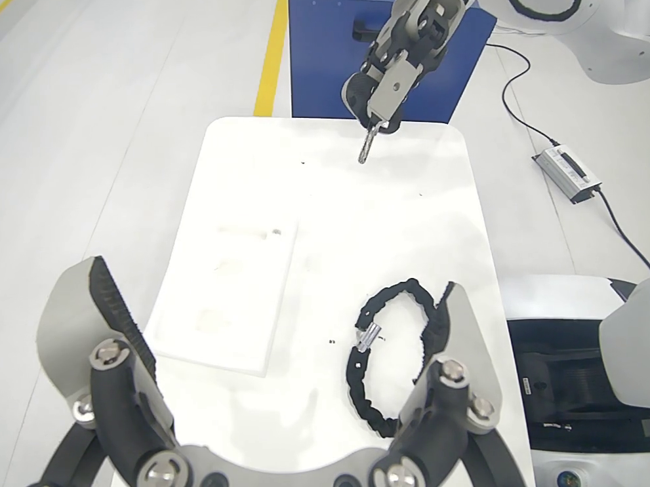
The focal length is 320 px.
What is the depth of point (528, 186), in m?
1.397
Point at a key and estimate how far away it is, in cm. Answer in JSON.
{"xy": [375, 126], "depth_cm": 26.3}
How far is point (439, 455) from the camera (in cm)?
6.8
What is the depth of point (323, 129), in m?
0.732
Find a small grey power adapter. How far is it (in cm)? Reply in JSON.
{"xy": [559, 162], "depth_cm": 135.9}
